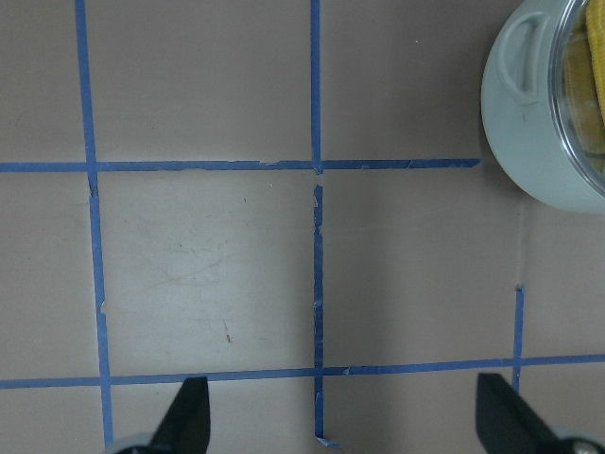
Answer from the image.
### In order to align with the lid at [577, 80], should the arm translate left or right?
Right.

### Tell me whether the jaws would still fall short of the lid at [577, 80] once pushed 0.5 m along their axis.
No.

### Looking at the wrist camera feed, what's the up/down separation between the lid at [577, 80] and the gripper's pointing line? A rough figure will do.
I'd say 0.18 m up.

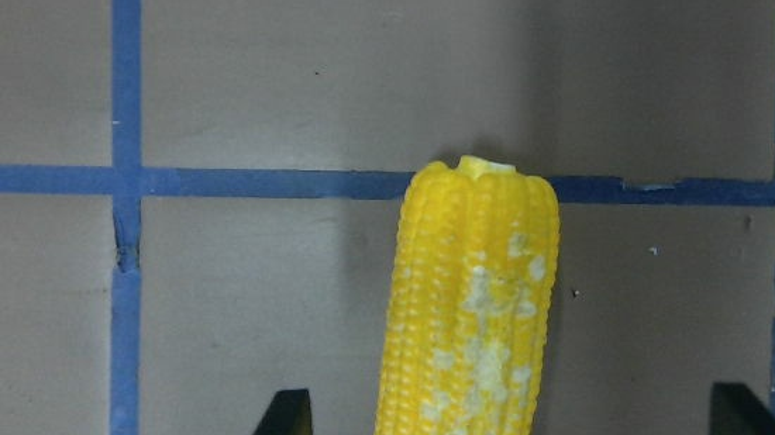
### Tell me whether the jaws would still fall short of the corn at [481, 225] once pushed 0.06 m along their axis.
No.

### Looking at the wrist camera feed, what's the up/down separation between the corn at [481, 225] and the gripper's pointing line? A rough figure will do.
I'd say 0.04 m up.

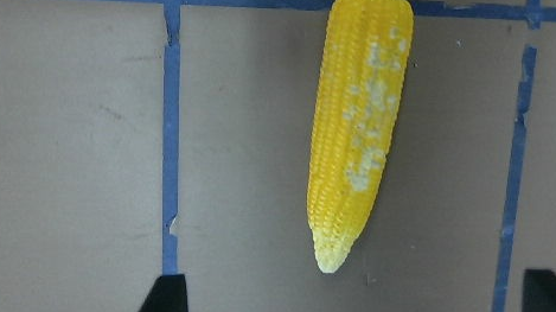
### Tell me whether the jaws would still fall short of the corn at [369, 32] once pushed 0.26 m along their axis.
No.

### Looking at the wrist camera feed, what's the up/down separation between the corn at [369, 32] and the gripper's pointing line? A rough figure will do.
I'd say 0.07 m up.

